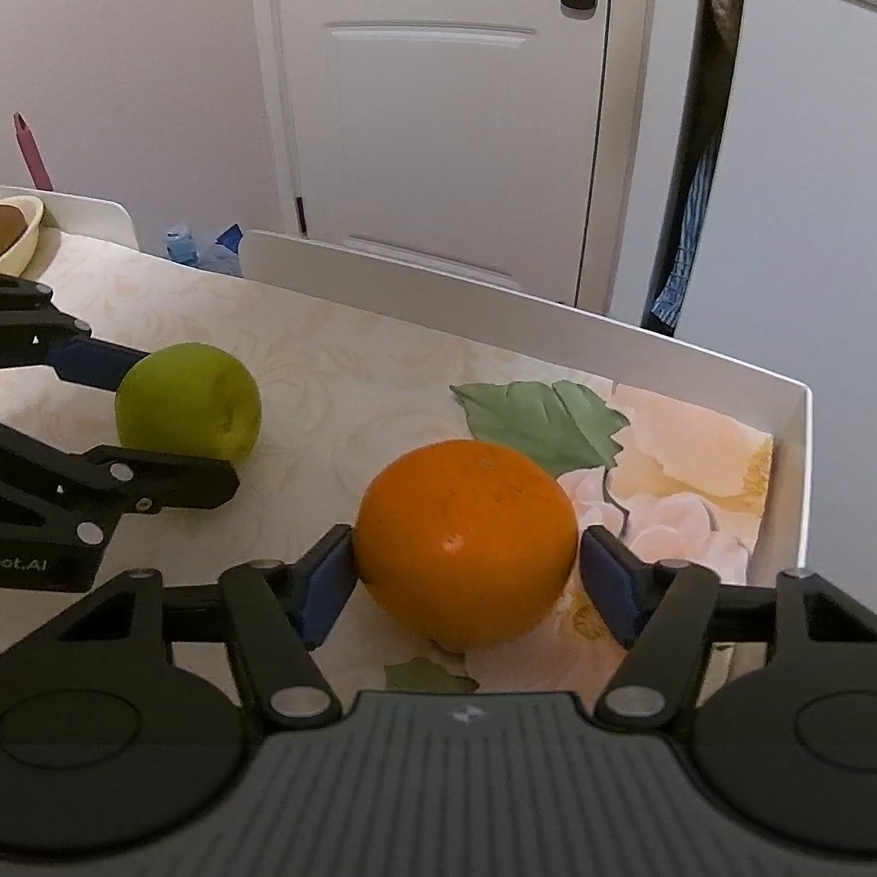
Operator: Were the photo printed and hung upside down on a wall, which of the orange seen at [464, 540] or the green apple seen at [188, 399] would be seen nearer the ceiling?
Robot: the orange
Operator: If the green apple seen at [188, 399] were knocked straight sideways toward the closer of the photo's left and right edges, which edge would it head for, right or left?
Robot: left
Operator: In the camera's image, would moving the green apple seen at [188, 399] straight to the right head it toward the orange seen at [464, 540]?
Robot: yes
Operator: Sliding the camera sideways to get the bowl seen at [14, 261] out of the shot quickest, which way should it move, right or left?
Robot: right
